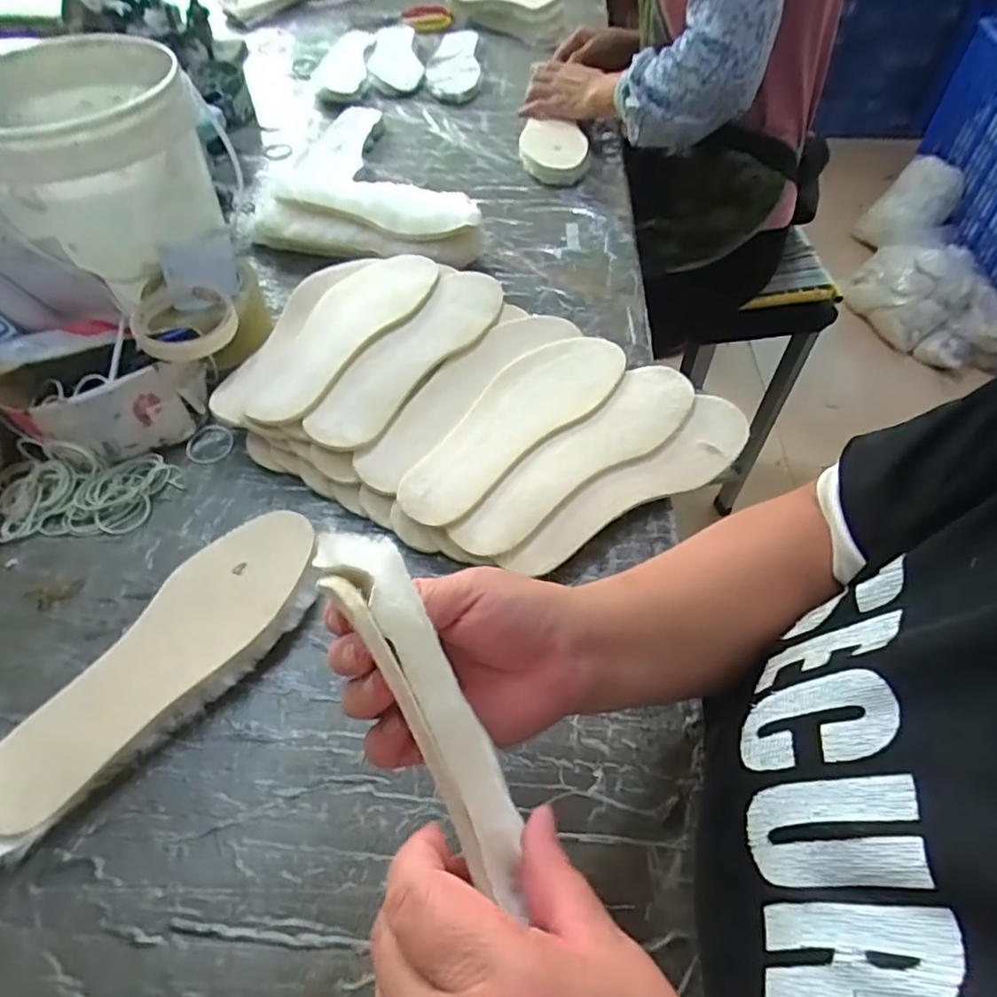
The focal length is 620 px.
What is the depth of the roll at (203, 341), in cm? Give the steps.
Opposite edges: (128, 323), (238, 323)
Physical span ≈ 9.8 cm
Apparent span = 238 − 128 = 110 px
Distance = focal length × physical span / apparent span = 620 × 9.8 / 110 = 55.2 cm
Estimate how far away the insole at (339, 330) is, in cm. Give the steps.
Opposite edges: (230, 424), (410, 255)
Physical span ≈ 22.9 cm
Apparent span = √((410 − 230)² + (424 − 255)²) = 247 px
Distance = focal length × physical span / apparent span = 620 × 22.9 / 247 = 57.5 cm
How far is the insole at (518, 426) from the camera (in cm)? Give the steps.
Opposite edges: (403, 511), (610, 341)
Physical span ≈ 23.1 cm
Apparent span = √((610 − 403)² + (511 − 341)²) = 268 px
Distance = focal length × physical span / apparent span = 620 × 23.1 / 268 = 53.4 cm
